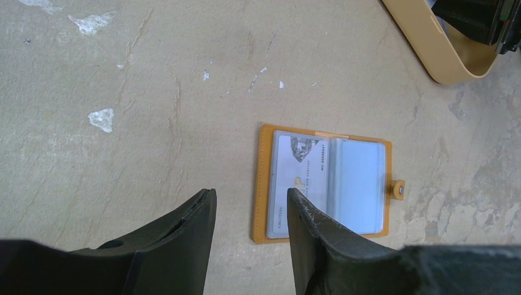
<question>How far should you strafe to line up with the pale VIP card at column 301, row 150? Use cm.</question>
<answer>right: 4.2 cm</answer>
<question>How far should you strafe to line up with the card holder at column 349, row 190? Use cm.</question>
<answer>right: 9.3 cm</answer>
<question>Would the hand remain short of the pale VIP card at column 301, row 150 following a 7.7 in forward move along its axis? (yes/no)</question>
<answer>no</answer>
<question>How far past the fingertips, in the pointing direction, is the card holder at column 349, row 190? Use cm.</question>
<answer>6.5 cm</answer>
